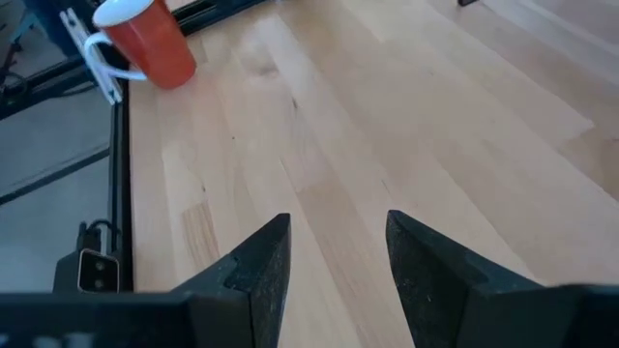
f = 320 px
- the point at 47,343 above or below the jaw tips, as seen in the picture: Below.
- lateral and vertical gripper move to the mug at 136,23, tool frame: Left by 23.7 cm; up by 9.9 cm.
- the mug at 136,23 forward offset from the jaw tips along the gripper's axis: 35.5 cm.
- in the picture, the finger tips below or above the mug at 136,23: Below.
